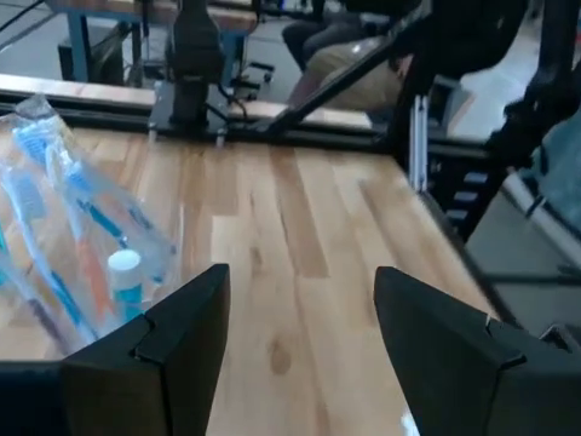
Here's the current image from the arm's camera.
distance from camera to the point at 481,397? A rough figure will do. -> 6 centimetres.
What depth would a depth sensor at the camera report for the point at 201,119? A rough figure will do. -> 64 centimetres.
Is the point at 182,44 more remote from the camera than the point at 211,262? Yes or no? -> Yes.
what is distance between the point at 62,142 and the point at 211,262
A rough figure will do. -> 21 centimetres.
